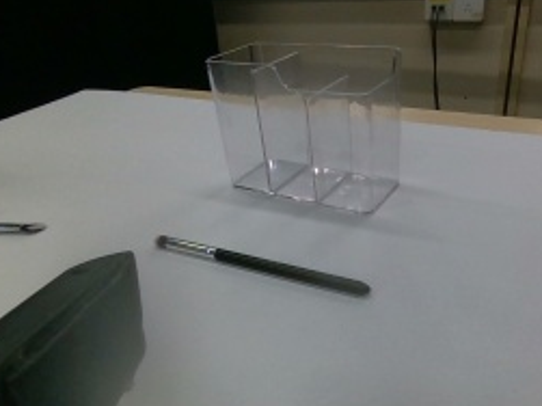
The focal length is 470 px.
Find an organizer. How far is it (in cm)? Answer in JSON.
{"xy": [303, 96], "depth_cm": 30.0}
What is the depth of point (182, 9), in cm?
130.6
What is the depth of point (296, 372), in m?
0.218
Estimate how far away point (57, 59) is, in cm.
102.3
